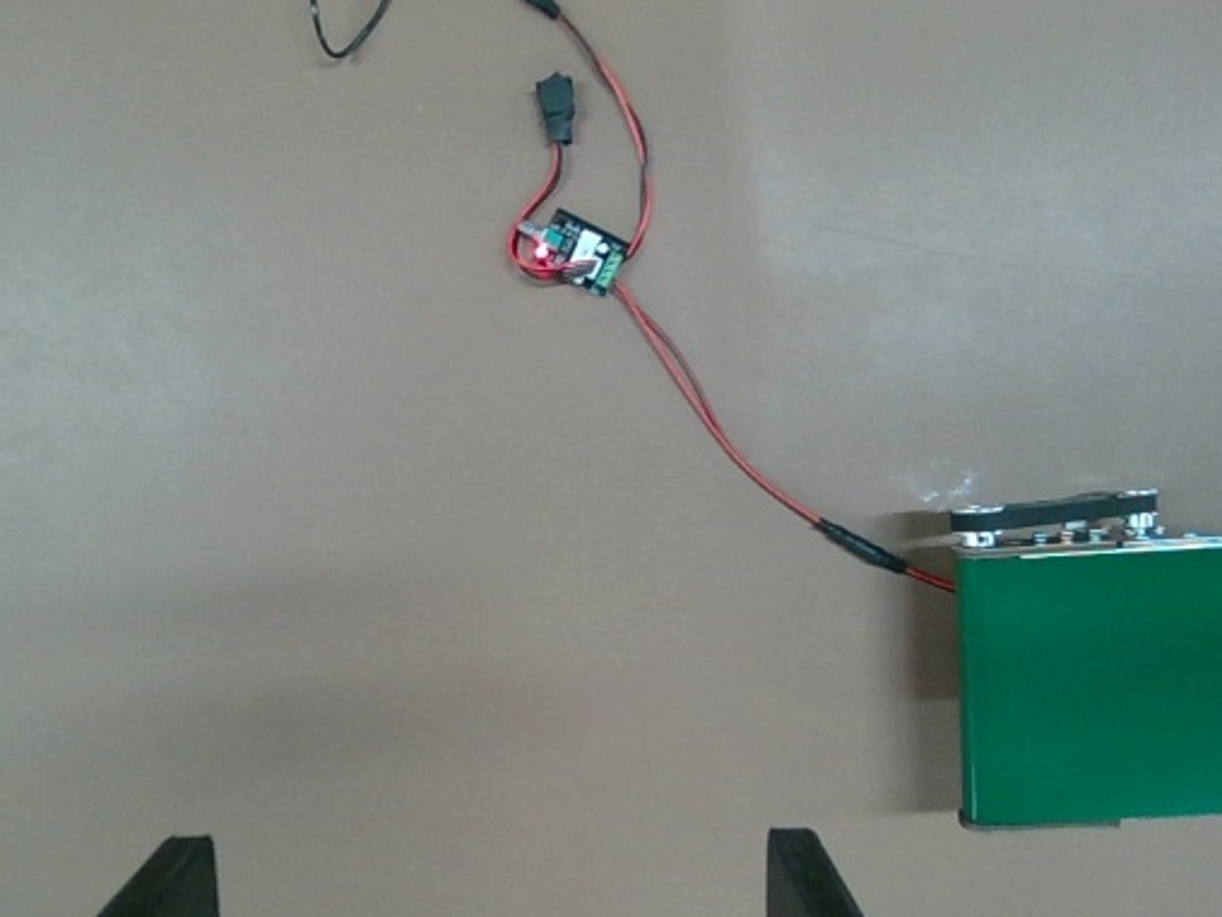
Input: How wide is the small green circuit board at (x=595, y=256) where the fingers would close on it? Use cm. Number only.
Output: 5
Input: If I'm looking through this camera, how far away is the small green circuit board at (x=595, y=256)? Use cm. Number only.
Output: 55
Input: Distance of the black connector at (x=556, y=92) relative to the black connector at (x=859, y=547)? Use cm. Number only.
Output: 32
